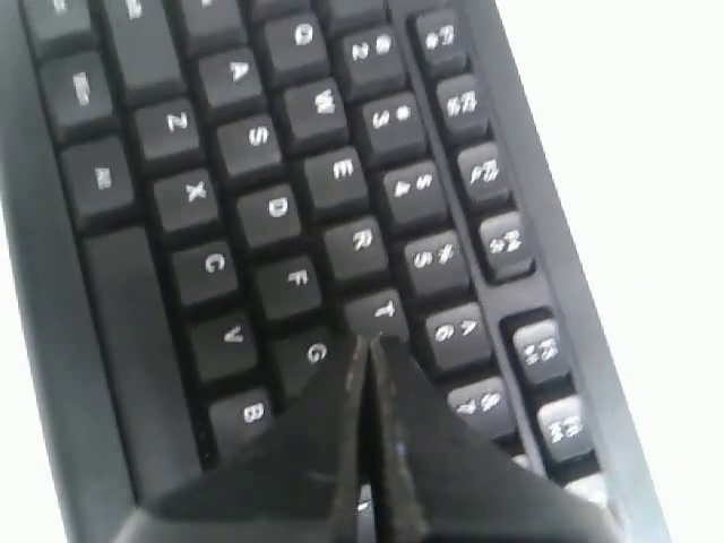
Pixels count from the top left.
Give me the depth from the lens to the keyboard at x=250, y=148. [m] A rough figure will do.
Roughly 0.14 meters.
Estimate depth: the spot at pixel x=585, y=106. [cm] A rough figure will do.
Roughly 17 centimeters.
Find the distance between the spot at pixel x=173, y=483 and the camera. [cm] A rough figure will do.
Roughly 13 centimeters.
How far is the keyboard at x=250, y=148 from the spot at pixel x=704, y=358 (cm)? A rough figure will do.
Roughly 14 centimeters.
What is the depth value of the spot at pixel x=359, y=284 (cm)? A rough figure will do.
Roughly 14 centimeters.
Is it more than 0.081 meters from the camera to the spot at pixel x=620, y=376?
Yes.
